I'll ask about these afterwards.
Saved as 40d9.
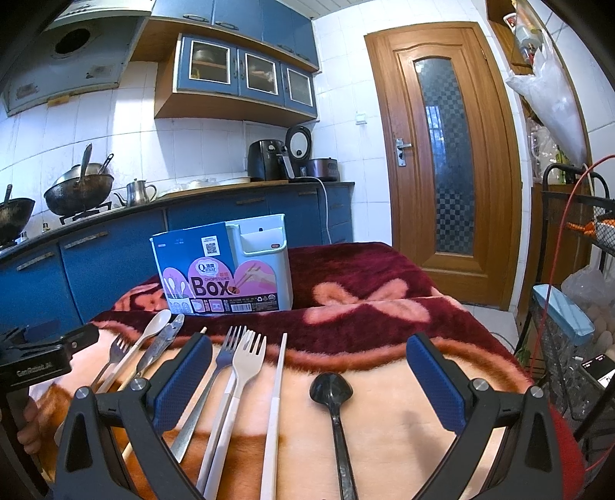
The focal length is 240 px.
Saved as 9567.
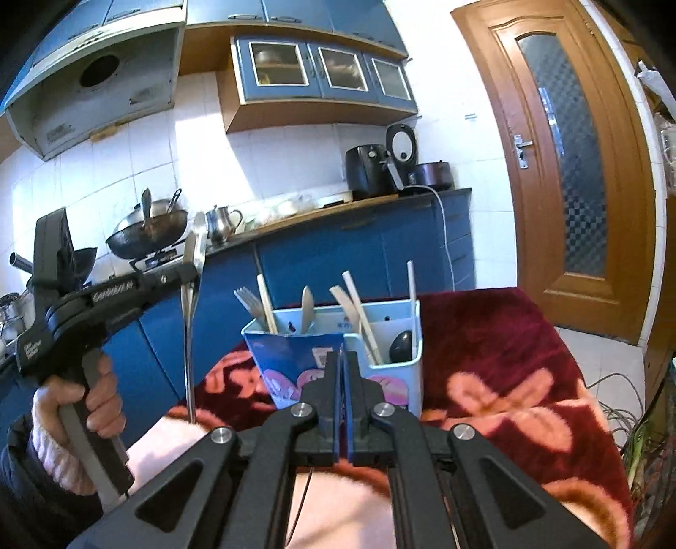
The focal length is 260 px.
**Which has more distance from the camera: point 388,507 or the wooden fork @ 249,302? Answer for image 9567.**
Of the wooden fork @ 249,302 and point 388,507, the one sitting further away is the wooden fork @ 249,302.

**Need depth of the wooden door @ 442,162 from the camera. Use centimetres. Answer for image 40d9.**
In camera coordinates, the wooden door @ 442,162 has a depth of 112.5 cm.

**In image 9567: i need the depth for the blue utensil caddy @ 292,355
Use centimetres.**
The blue utensil caddy @ 292,355 has a depth from the camera of 24.3 cm.

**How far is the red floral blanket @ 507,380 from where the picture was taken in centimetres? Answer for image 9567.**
The red floral blanket @ 507,380 sits 25.0 cm from the camera.

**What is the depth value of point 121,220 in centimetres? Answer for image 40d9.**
The camera sees point 121,220 at a depth of 52.8 cm.

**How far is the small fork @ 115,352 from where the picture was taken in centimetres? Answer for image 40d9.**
The depth of the small fork @ 115,352 is 19.5 cm.

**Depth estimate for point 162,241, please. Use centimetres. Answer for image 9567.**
The camera sees point 162,241 at a depth of 67.3 cm.

